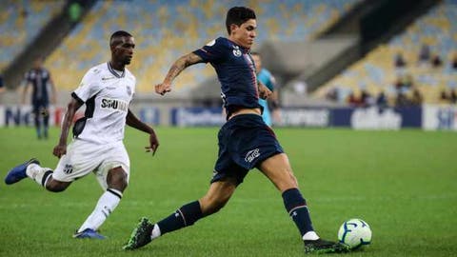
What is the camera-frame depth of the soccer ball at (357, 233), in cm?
1577.3
